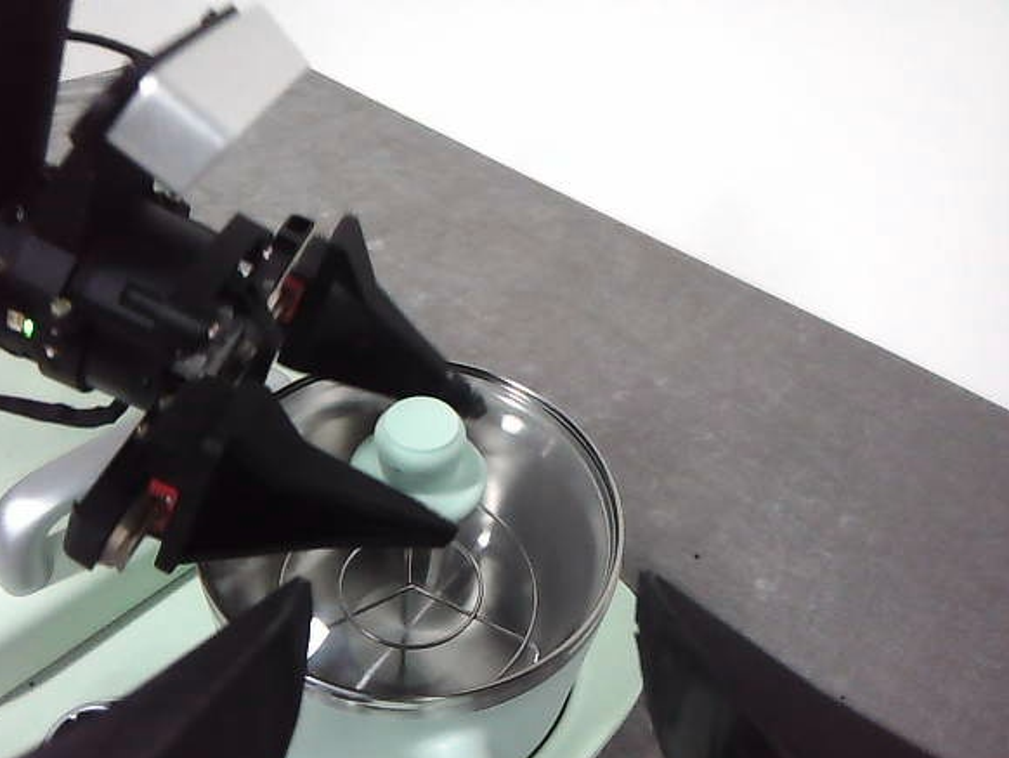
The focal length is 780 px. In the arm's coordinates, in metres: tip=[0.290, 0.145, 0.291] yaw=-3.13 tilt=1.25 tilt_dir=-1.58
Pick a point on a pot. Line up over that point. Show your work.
Pot: pixel (446, 651)
Spot straight below the gripper: below the picture
Offset right in the picture ≈ 0.001 m
Offset up in the picture ≈ 0.096 m
Picture right, in the arm's axes = (cos(yaw), sin(yaw)) = (cos(-3.13), sin(-3.13)) = (-1.000, -0.012)
Picture up, in the arm's axes = (-sin(yaw), cos(yaw)) = (0.012, -1.000)
Move = offset right · picture right + offset up · picture up = 0.001 · (-1.000, -0.012) + 0.096 · (0.012, -1.000) = (0.000, -0.096) m
Target = tip + move = (0.290, 0.145) + (0.000, -0.096) = (0.290, 0.049) m
Distance to move = √(0.000² + (-0.096)²) = 0.096 m
Lined up to begin with (within 0.02 m)? 0.096 ≥ 0.02, so no
